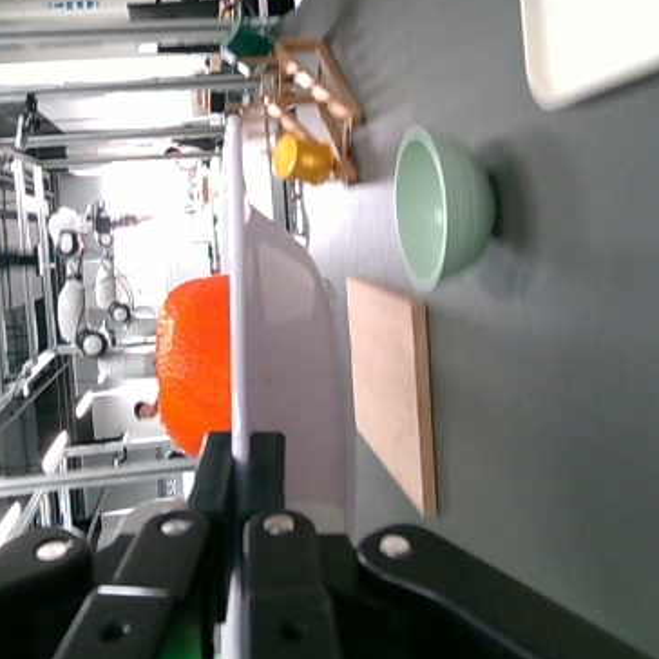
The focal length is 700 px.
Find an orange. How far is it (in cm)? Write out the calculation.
Location: (192, 334)
Endpoints: (192, 281), (194, 455)
Apparent size = √((194 − 192)² + (455 − 281)²) = 174 px
Actual size ≈ 5.5 cm
Distance = focal length × actual size ÷ apparent size = 700 × 5.5 ÷ 174 = 22.1 cm
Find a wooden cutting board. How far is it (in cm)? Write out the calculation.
Location: (386, 323)
Endpoints: (385, 290), (397, 481)
Apparent size = √((397 − 385)² + (481 − 290)²) = 191 px
Actual size ≈ 24.3 cm
Distance = focal length × actual size ÷ apparent size = 700 × 24.3 ÷ 191 = 89.1 cm
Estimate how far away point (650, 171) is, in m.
0.380
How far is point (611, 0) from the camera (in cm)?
39.7
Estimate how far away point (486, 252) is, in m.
0.602
